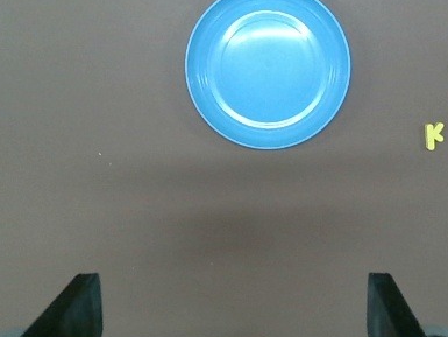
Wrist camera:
The left-right offset of the blue plate located at (x=267, y=55) with respect to the end effector is 13 mm to the right.
In this camera frame, the fingers aim at the blue plate located at (x=267, y=55) once they move up.
Along the camera's viewing axis, the blue plate located at (x=267, y=55) is 556 mm out.
